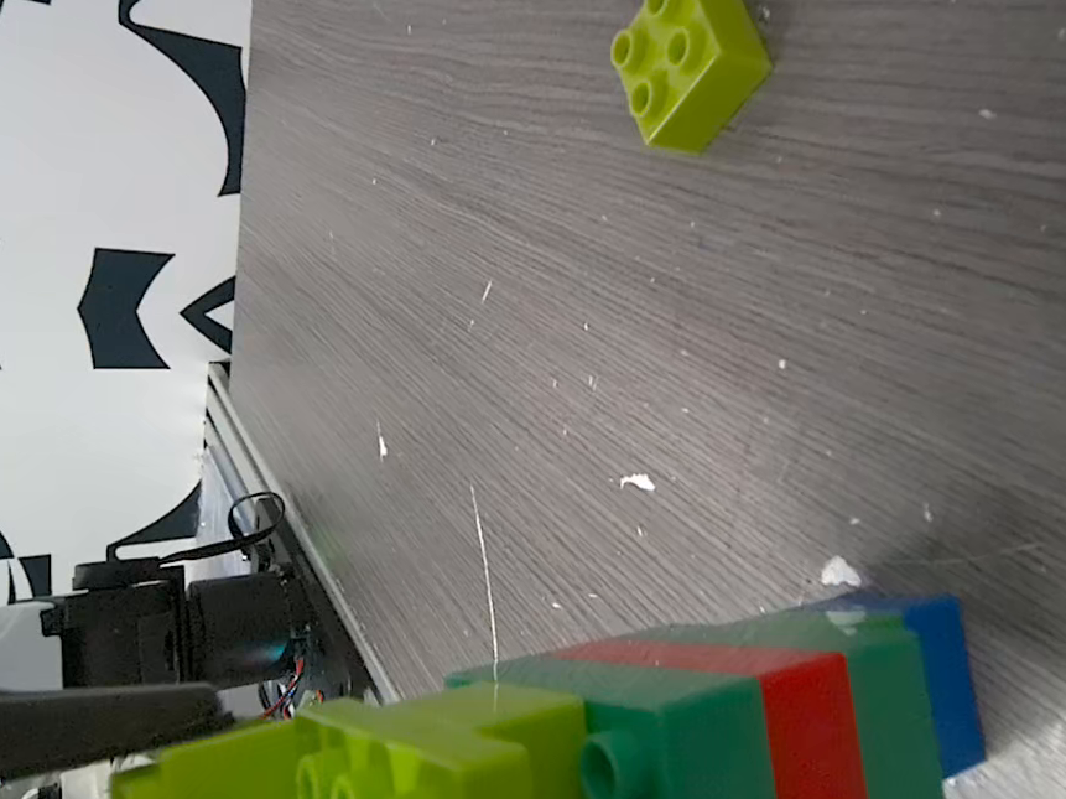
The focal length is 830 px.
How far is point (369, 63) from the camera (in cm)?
43.5
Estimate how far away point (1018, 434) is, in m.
0.163
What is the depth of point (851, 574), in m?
0.196
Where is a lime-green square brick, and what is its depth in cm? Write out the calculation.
Location: (689, 53)
Opposite edges: (638, 14), (741, 107)
Apparent size = sqrt((741 - 638)^2 + (107 - 14)^2) = 139 px
Actual size: about 3.7 cm
Distance from the camera = focal length * actual size / apparent size = 830 * 3.7 / 139 = 22.1 cm
